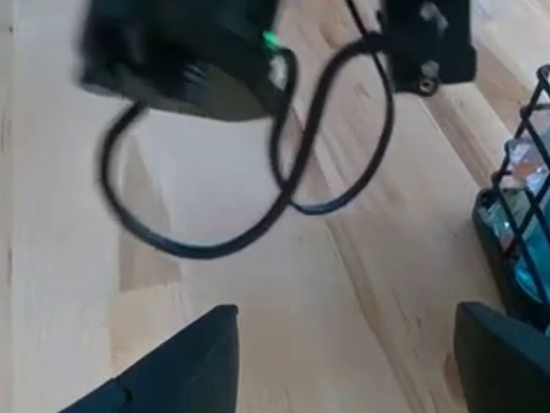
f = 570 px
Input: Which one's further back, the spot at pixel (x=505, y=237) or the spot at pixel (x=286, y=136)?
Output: spot at pixel (x=286, y=136)
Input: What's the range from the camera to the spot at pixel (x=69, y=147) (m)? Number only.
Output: 0.351
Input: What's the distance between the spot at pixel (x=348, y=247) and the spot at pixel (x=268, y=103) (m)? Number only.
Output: 0.142
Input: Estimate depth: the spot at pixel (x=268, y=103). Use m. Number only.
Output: 0.183
